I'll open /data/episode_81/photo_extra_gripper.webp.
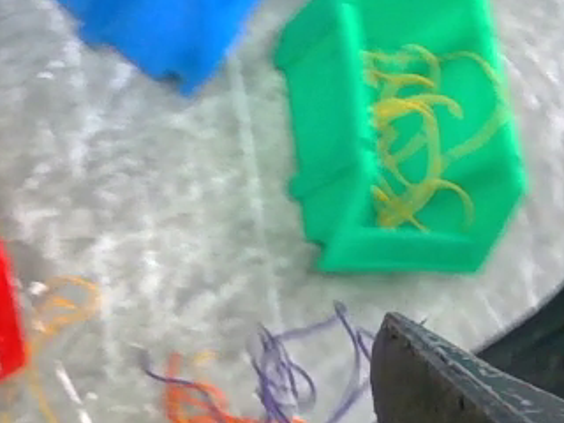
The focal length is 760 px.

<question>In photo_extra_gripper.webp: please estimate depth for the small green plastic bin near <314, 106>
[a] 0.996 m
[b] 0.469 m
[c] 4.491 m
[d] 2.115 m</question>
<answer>[b]</answer>
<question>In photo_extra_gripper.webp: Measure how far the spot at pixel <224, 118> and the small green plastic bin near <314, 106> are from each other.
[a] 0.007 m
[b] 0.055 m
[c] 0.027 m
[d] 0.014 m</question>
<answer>[b]</answer>
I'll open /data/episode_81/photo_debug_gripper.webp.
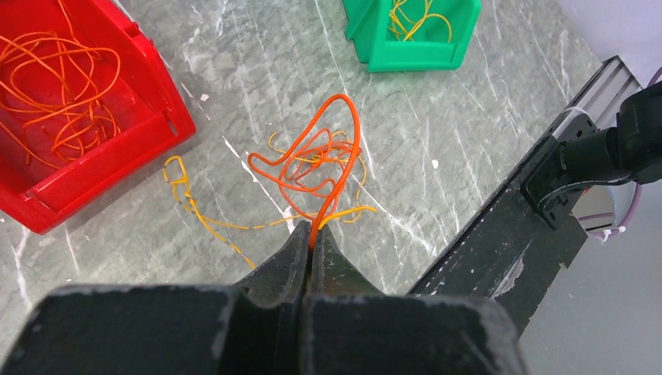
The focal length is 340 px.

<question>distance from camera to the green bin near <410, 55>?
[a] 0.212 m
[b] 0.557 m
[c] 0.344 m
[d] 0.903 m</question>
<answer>[c]</answer>
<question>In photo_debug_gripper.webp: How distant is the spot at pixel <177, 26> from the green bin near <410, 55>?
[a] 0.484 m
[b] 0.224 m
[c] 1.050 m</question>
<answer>[b]</answer>
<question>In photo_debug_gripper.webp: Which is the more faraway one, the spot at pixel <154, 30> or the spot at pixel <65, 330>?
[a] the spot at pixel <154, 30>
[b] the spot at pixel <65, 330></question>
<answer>[a]</answer>
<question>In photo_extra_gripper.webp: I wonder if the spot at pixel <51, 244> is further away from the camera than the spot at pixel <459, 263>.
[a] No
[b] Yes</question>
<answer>[a]</answer>
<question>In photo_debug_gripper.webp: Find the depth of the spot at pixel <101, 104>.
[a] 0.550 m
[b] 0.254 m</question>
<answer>[b]</answer>
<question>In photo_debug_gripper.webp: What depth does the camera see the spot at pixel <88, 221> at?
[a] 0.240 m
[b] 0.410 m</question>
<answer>[a]</answer>
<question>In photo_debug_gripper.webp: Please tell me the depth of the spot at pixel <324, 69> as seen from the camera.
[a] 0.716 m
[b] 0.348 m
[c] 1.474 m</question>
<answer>[b]</answer>
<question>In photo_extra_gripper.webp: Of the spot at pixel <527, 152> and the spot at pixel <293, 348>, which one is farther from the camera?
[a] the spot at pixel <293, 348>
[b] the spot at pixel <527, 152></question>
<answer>[b]</answer>
